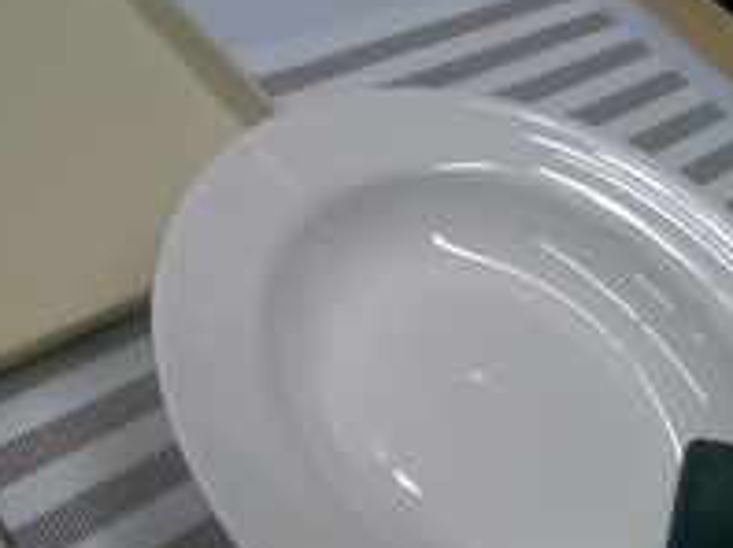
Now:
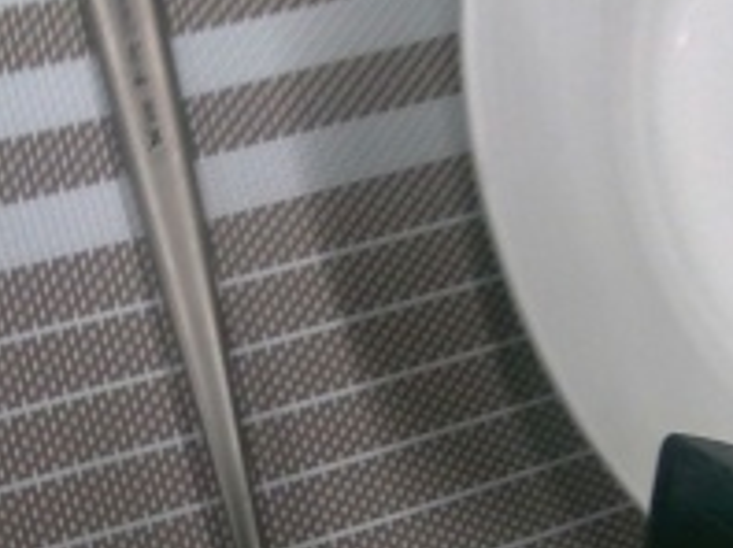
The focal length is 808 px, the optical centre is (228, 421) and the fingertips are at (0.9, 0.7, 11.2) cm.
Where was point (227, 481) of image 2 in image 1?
out of view
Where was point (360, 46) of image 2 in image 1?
[126, 462]
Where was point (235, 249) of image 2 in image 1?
out of view
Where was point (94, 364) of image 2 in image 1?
out of view
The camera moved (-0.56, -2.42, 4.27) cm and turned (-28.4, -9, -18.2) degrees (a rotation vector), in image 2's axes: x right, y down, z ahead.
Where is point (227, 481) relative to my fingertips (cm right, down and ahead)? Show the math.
Match in image 1: out of view, so can't triangulate
Estimated depth ≈ 14.8 cm
Right of the camera = (x - centre x) · depth / focal length = (227 - 228) · 14.8 / 808 = 0.0 cm
Down from the camera = (y - centre y) · depth / focal length = (481 - 421) · 14.8 / 808 = 1.1 cm
Offset = (right, down, depth) - fingertips = (0.0, 1.1, 14.8) - (0.9, 0.7, 11.2) = (-0.9, 0.4, 3.6) cm
Between the fingers? no
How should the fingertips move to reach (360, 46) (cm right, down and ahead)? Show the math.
Match in image 1: (126, 462)
Lens distortion: small
Without the rotation = (126, 462) rotated by (28.4, 9, 18.2) degrees = (310, 26)
Shift in x = 310 - 360 = -50 px
Pixels from centre = 310 - 228 = 82 px
Depth = (focal length · move right - pixels from centre · move ahead) / shift = (808 · (-0.56) - 82 · 4.27) / (-50) = (-452.48 - 350.14) / (-50) = -802.62 / (-50) = 16.1 cm
Right of the camera = (x - centre x) · depth / focal length = (360 - 228) · 16.1 / 808 = 2.6 cm
Down from the camera = (y - centre y) · depth / focal length = (46 - 421) · 16.1 / 808 = -7.5 cm
Offset = (right, down, depth) - fingertips = (2.6, -7.5, 16.1) - (0.9, 0.7, 11.2) = (1.7, -8.2, 4.9) cm
Between the fingers? no
